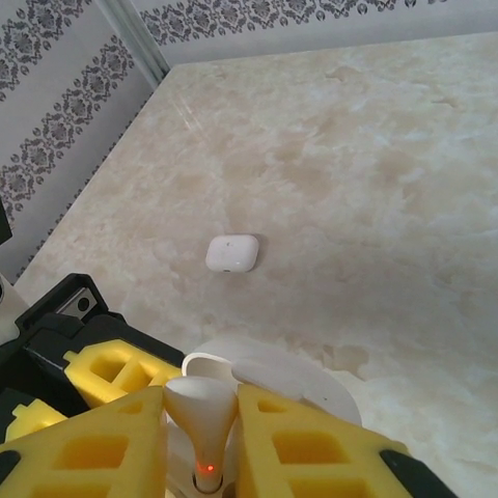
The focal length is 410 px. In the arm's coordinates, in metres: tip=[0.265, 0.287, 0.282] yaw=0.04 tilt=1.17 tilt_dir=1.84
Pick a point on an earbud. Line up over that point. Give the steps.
Earbud: at (202, 405)
Where the gripper would land: (202, 407)
Error right in the image ≈ 0.006 m
Error up in the image ≈ -0.003 m
Image right, in the arm's axes = (cos(yaw), sin(yaw)) = (cos(0.04), sin(0.04)) = (0.999, 0.040)
Image up, in the arm's axes = (-sin(yaw), cos(yaw)) = (-0.040, 0.999)
Move = error right * image right + error up * image up = 0.006 * (0.999, 0.040) + (-0.003) * (-0.040, 0.999) = (0.006, -0.003) m
Target = tip + move = (0.265, 0.287) + (0.006, -0.003) = (0.271, 0.284) m
Distance to move = sqrt(0.006^2 + (-0.003)^2) = 0.007 m
Lined up already (within 0.02 m)? 0.007 < 0.02, so yes
